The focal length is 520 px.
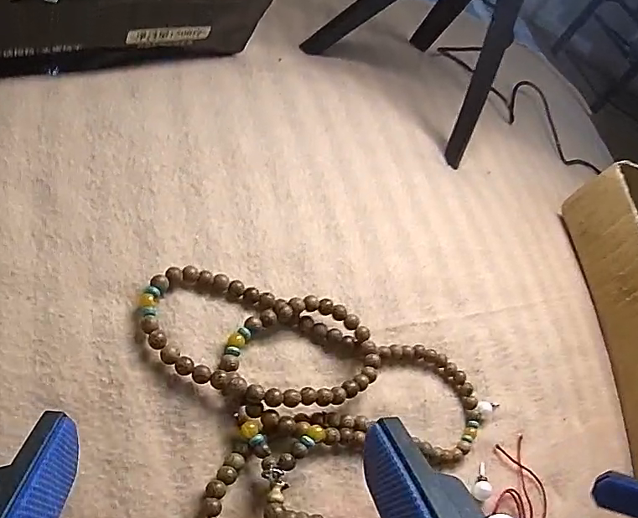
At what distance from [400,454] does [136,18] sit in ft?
0.725

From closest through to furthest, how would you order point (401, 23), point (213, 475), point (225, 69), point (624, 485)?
point (213, 475) < point (624, 485) < point (225, 69) < point (401, 23)

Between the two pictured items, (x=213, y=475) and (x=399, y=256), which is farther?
(x=399, y=256)

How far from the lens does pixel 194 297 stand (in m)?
0.193

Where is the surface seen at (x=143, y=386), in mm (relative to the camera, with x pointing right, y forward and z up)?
(-59, 167, -44)

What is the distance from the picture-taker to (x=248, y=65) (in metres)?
0.286

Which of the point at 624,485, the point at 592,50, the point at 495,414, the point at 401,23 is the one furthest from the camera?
the point at 592,50

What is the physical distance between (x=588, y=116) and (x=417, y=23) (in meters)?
0.275

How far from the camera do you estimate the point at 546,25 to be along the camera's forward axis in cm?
196.0

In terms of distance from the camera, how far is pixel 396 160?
30.1 cm

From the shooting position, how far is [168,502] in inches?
5.92

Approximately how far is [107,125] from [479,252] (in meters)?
0.212

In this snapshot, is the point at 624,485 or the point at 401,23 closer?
the point at 624,485

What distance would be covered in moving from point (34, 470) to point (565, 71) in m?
2.092

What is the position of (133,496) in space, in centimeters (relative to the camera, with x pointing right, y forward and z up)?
(-5.7, 14.6, -7.7)

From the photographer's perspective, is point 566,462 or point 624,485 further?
point 566,462

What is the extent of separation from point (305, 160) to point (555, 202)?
0.751 ft

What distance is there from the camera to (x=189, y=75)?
0.259 metres

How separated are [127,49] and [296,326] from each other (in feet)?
0.531

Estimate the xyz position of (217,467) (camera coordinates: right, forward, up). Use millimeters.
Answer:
(-33, 165, -71)

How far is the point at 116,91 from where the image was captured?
230 mm

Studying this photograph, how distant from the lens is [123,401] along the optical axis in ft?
0.526

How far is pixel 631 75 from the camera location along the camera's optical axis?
4.944 ft
